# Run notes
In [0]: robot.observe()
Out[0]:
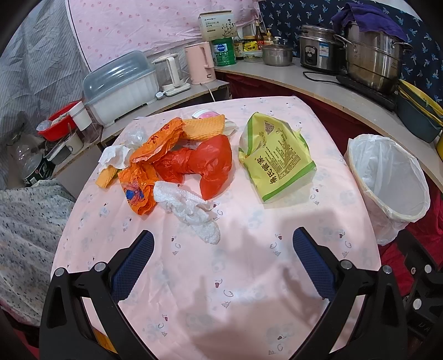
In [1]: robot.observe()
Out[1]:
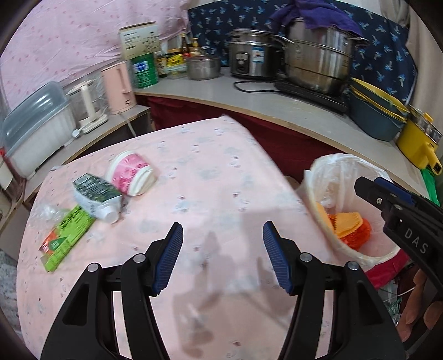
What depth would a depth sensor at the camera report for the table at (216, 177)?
about 300 millimetres

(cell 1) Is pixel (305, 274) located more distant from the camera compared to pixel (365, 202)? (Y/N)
N

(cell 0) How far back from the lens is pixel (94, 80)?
about 557 millimetres

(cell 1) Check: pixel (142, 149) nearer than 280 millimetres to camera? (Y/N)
N

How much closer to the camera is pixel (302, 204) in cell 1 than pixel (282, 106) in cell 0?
216 millimetres

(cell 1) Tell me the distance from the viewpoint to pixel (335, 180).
about 341 millimetres

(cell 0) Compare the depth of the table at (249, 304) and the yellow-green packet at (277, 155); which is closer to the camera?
the table

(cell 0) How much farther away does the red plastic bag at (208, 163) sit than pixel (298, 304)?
about 111 millimetres

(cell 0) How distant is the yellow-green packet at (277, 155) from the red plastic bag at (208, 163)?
about 105 millimetres

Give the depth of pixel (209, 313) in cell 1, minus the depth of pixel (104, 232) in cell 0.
-122 millimetres

